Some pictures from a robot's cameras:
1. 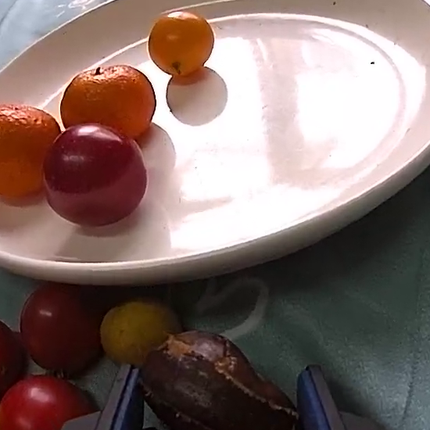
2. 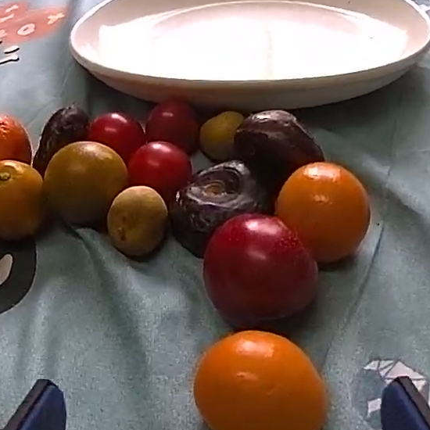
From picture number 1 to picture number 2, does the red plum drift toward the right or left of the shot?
Right
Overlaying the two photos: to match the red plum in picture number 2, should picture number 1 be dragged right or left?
Right
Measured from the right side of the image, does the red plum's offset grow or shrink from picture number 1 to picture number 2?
Shrink
